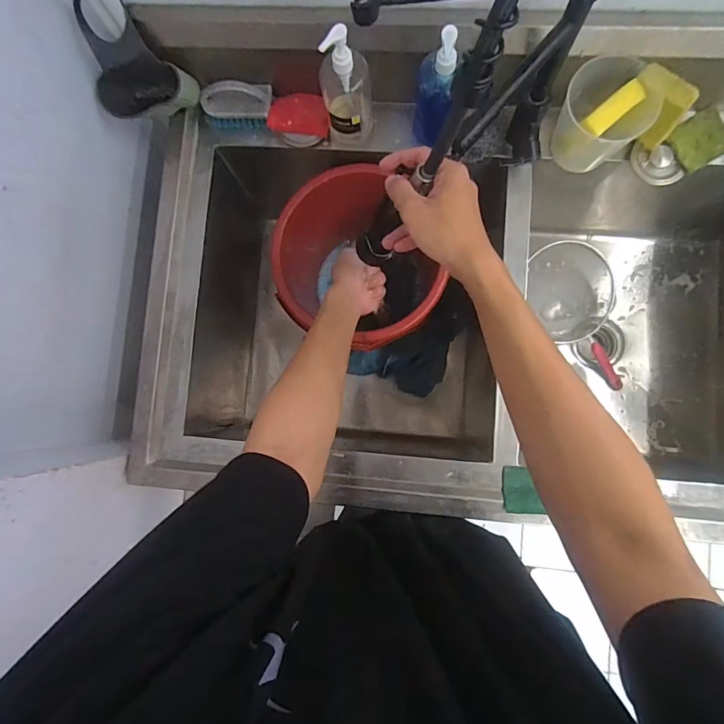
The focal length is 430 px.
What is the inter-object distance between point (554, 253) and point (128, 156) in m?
0.872

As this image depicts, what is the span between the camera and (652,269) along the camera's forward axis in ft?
3.211

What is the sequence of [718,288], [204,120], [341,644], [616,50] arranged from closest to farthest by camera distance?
[341,644] < [616,50] < [204,120] < [718,288]

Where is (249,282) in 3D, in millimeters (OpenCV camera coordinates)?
(-252, -179, 975)

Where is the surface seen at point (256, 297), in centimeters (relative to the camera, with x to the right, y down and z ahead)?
(-24.5, -15.0, 100.9)

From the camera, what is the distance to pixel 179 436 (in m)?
0.714

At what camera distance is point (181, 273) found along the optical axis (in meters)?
0.725

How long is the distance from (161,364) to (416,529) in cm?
47.9

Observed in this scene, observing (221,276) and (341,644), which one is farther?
(221,276)

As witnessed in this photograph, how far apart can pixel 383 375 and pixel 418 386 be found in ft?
0.274

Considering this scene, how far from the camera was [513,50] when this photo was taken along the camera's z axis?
616 millimetres

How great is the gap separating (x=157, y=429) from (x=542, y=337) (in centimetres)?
61.8

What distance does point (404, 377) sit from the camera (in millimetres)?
983

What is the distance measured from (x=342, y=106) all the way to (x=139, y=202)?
430 mm

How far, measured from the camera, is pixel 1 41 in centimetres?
53.6

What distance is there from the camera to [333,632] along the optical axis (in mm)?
323

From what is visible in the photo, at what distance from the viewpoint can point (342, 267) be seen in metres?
0.600

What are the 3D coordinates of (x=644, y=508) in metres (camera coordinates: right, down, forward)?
(0.199, 0.103, 0.306)

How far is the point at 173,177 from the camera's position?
0.737 metres

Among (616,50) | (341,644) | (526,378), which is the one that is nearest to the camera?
(341,644)

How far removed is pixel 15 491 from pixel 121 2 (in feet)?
2.147

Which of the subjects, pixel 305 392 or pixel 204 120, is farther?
pixel 204 120

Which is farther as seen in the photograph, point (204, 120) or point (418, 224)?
point (204, 120)
